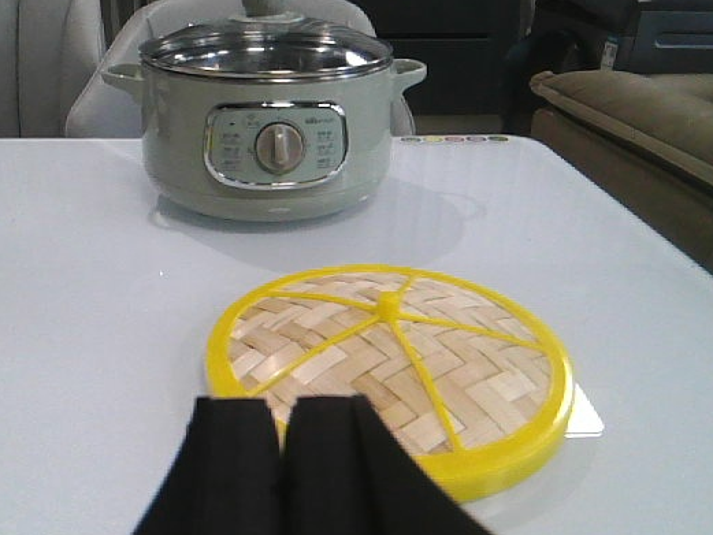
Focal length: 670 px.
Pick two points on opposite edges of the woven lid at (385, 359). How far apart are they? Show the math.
Actual size ≈ 21.3 cm
Edge pixels: (239, 302), (563, 430)
Size in pixels = √((563 − 239)² + (430 − 302)²) = 348 px
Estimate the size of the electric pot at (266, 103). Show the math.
Actual size ≈ 25.5 cm
Edge pixels: (140, 47), (382, 177)
Size in pixels = √((382 − 140)² + (177 − 47)²) = 275 px
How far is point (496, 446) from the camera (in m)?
0.338
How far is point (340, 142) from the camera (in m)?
0.574
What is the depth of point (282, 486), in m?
0.095
